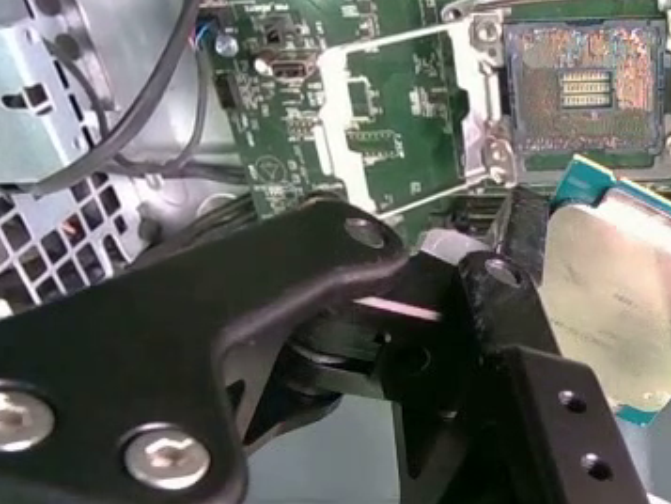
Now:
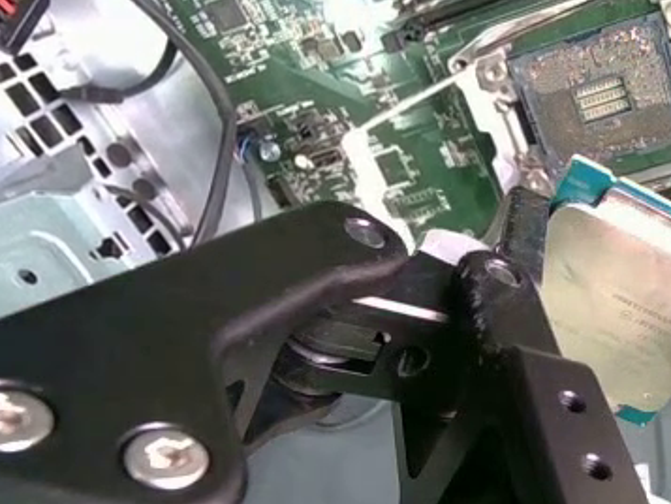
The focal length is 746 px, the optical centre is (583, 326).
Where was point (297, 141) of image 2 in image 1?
[260, 44]
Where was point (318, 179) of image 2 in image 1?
[272, 89]
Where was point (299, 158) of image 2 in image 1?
[259, 63]
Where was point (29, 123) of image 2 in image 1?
out of view
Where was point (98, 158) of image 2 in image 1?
out of view
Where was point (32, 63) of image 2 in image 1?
out of view
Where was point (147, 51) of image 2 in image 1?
out of view
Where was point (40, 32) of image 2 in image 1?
out of view
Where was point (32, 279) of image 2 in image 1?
out of view
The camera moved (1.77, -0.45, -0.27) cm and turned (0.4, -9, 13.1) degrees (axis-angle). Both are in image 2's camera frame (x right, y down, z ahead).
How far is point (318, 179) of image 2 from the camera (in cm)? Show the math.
Same point in image 1: (272, 89)
Lens distortion: small
Without the rotation = (272, 89) rotated by (-0.4, 9, -13.1) degrees = (360, 167)
Parallax in x = 360 - 318 = 42 px
Pixels from centre = 360 - 583 = -223 px
Depth = (focal length * move right - pixels from centre * move ahead) / parallax = (746 * 1.77 - (-223) * (-0.27)) / 42 = (1320.42 - 60.21) / 42 = 1260.21 / 42 = 30.0 cm
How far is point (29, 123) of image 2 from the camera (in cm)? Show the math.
Same point in image 1: out of view, so can't triangulate
Estimated depth ~ 27.6 cm
